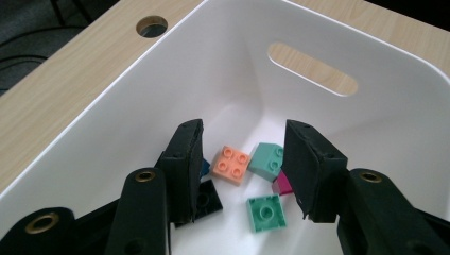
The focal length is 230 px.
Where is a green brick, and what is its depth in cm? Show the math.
Position in the image: (266, 214)
Endpoints: (263, 197), (269, 230)
Size in pixels = sqrt((269 - 263)**2 + (230 - 197)**2) = 34 px
Real size ~ 3.1 cm
Depth = focal length * real size / size in pixels = 230 * 3.1 / 34 = 21.0 cm
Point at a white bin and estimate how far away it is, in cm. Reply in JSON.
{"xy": [207, 75], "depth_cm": 22.7}
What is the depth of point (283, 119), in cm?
27.3
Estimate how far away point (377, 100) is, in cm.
18.5
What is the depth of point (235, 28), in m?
0.201
